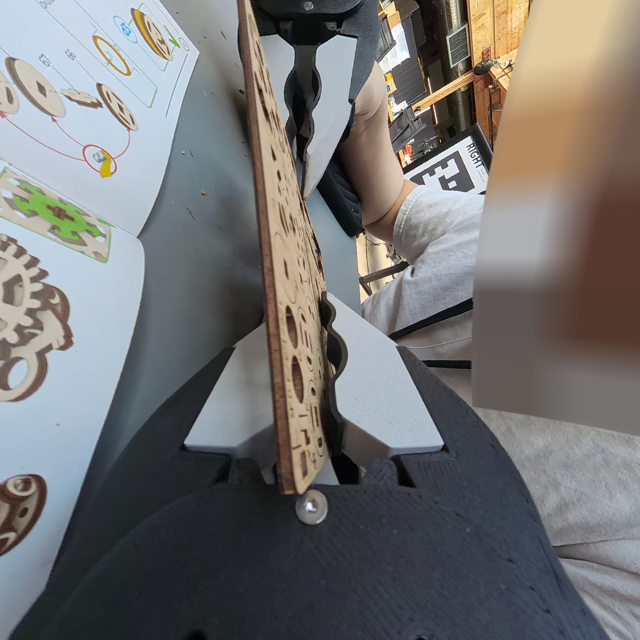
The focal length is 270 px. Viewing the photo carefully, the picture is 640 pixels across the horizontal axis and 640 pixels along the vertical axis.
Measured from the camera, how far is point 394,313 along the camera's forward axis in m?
0.359

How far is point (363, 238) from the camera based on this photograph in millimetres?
3609

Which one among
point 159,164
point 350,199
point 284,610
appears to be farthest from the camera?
point 350,199

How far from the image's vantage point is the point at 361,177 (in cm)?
36.6

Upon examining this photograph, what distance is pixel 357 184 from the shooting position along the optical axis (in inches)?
14.88

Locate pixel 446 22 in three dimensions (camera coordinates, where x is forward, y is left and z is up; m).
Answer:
(4.819, -2.264, 5.333)

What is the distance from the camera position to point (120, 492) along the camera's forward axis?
0.056m

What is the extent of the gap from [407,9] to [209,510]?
292.01 inches

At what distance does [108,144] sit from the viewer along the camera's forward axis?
10.0 centimetres

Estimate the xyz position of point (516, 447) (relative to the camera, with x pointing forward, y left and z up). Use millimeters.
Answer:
(231, -169, -110)

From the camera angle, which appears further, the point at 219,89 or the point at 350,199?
the point at 350,199

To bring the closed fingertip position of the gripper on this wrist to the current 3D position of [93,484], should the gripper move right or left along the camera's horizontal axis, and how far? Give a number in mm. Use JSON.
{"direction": "left", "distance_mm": 64}

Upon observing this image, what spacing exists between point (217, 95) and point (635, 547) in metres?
0.412

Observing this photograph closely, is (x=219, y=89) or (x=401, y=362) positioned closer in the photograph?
(x=401, y=362)

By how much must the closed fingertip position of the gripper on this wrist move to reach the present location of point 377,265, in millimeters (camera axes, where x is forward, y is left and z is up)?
(3656, -812, 759)

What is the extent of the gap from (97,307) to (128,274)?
16mm

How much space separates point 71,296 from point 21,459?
0.124 feet

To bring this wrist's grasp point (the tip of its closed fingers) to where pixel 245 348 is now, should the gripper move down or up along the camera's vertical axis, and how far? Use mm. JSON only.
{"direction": "down", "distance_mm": 24}

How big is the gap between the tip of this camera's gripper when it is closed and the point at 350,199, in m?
0.252

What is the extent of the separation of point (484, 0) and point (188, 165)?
7.693 meters

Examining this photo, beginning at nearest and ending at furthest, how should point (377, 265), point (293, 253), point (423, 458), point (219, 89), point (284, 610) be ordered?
point (284, 610) → point (423, 458) → point (293, 253) → point (219, 89) → point (377, 265)

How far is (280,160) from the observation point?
9.4 cm

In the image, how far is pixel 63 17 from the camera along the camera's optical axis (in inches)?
3.96

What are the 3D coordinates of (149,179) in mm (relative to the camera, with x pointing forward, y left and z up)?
(113, 72, 59)

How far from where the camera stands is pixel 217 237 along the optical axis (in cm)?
14.7

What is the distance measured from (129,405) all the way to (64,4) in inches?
6.04

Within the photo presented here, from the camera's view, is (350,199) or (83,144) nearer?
(83,144)
